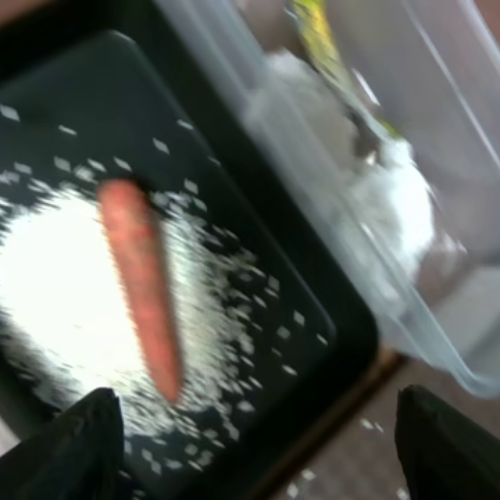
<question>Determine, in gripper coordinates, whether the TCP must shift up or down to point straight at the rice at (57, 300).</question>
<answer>down</answer>
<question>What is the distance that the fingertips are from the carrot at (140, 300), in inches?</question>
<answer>6.6 inches</answer>
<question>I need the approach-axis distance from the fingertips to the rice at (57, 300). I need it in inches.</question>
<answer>5.7 inches</answer>
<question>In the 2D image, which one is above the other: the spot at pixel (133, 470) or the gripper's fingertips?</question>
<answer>the gripper's fingertips</answer>
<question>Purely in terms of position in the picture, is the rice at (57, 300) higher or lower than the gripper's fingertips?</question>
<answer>higher</answer>
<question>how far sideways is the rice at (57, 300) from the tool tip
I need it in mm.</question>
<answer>111 millimetres to the left</answer>
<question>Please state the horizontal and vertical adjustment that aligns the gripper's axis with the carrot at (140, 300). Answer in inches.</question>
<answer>2.5 inches to the left, then 2.5 inches down</answer>
